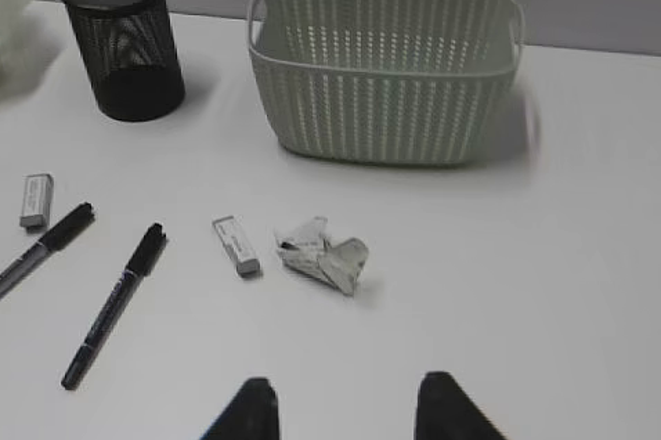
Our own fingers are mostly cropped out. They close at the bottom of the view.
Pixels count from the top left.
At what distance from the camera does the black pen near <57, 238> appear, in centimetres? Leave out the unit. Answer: 48
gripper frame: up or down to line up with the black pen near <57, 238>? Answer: down
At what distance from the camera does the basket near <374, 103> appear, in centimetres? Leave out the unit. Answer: 50
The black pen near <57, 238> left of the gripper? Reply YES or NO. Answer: YES.
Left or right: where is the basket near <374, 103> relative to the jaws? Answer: right
